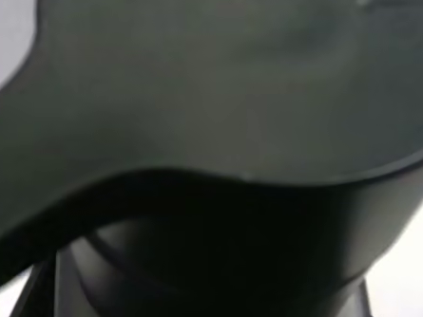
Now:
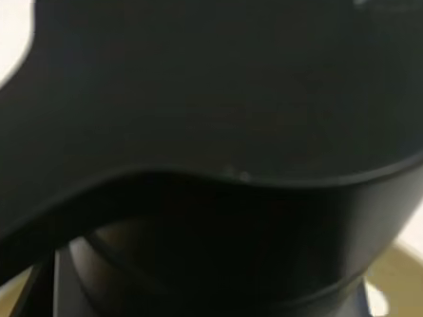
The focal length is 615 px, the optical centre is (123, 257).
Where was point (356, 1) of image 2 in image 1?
on the gripper
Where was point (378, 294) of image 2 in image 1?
out of view
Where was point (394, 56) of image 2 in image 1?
on the gripper
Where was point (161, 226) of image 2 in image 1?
on the gripper
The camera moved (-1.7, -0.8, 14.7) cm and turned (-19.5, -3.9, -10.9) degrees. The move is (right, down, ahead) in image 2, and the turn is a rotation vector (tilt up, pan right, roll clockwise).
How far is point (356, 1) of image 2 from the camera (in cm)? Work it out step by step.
Match in image 1: it moves with the camera, so can't triangulate
Estimated depth ≈ 5.4 cm
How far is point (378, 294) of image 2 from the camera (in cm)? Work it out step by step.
Match in image 1: out of view, so can't triangulate
Estimated depth ≈ 27.1 cm
